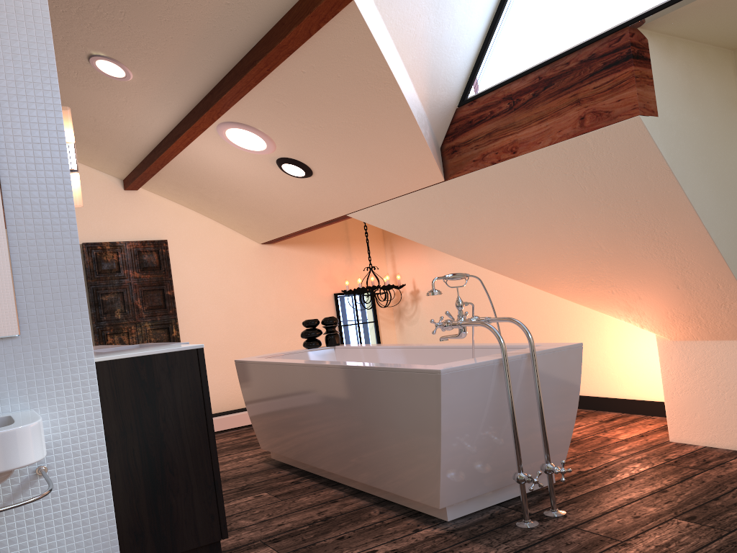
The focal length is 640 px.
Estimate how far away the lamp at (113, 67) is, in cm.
334.9
